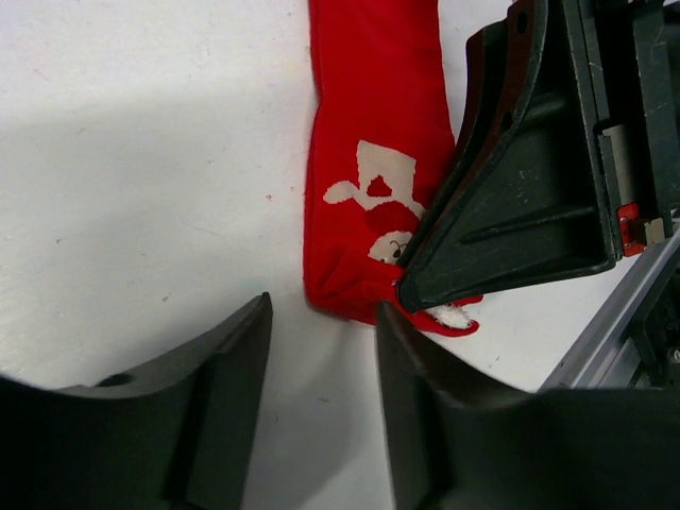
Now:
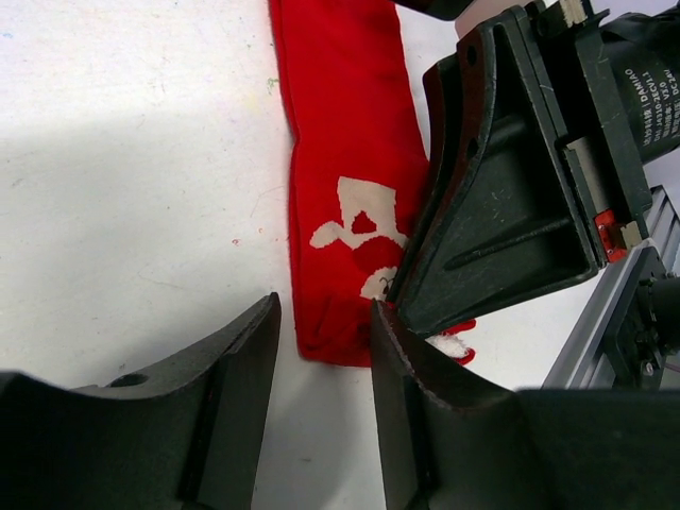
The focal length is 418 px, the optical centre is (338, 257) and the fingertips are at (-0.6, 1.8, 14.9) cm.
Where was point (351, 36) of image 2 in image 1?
[387, 7]
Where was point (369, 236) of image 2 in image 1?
[383, 200]
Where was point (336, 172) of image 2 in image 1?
[357, 136]
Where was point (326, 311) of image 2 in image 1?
[335, 266]
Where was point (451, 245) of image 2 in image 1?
[469, 220]
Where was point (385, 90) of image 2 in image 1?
[416, 61]
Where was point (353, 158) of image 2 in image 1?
[375, 124]
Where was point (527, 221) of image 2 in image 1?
[551, 204]
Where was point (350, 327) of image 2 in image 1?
[357, 286]
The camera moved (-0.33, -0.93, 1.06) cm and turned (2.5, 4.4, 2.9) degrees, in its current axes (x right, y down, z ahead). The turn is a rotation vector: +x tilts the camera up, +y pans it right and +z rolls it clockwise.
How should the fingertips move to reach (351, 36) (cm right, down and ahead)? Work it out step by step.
Match in image 1: (387, 7)
Lens distortion: small
Corrected for the turn = (387, 7) rotated by (-2.5, -4.4, -2.9) degrees = (342, 31)
Shift in x = 342 - 351 = -9 px, too small to triangulate
Depth by eye ~ 21.3 cm
Right of the camera = (x - centre x) * depth / focal length = (351 - 338) * 21.3 / 418 = 0.7 cm
Down from the camera = (y - centre y) * depth / focal length = (36 - 257) * 21.3 / 418 = -11.3 cm
Offset = (right, down, depth) - fingertips = (0.7, -11.3, 21.3) - (-0.6, 1.8, 14.9) = (1.3, -13.1, 6.4) cm
Between the fingers? no
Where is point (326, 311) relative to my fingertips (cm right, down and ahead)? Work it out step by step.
Match in image 1: (335, 266)
Lens distortion: small
Corrected for the turn = (335, 266) rotated by (-2.5, -4.4, -2.9) degrees = (304, 285)
Shift in y = 285 - 311 = -26 px
Pixels from centre = 285 - 257 = 28 px
Depth = (focal length * move down - pixels from centre * move ahead) / shift = (418 * (-0.93) - 28 * 1.06) / (-26) = (-388.74 - 29.68) / (-26) = -418.42 / (-26) = 16.1 cm
Right of the camera = (x - centre x) * depth / focal length = (326 - 338) * 16.1 / 418 = -0.5 cm
Down from the camera = (y - centre y) * depth / focal length = (311 - 257) * 16.1 / 418 = 2.1 cm
Offset = (right, down, depth) - fingertips = (-0.5, 2.1, 16.1) - (-0.6, 1.8, 14.9) = (0.1, 0.3, 1.2) cm
Between the fingers? maybe
